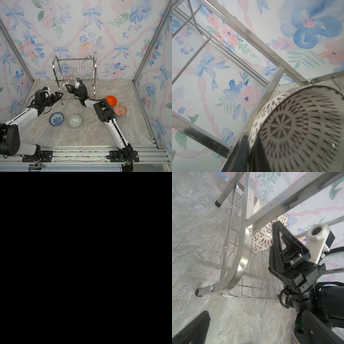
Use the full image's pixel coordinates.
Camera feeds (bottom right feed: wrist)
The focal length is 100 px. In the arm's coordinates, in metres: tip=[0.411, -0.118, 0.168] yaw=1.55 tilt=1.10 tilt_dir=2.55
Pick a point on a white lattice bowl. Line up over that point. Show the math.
White lattice bowl: at (262, 242)
Spot straight below the gripper: (201, 307)
Gap right in the picture ≈ 0.035 m
Gap up in the picture ≈ 0.100 m
Picture right, in the arm's axes = (cos(yaw), sin(yaw)) = (cos(1.55), sin(1.55)) = (0.021, 1.000)
Picture up, in the arm's axes = (-sin(yaw), cos(yaw)) = (-1.000, 0.021)
Move = gap right * picture right + gap up * picture up = 0.035 * (0.021, 1.000) + 0.100 * (-1.000, 0.021) = (-0.099, 0.037) m
Goal = tip + move = (0.411, -0.118) + (-0.099, 0.037) = (0.312, -0.081) m
Length of the move = sqrt((-0.099)^2 + 0.037^2) = 0.106 m
Lined up before the move (within 0.02 m)? 0.106 >= 0.02, so no
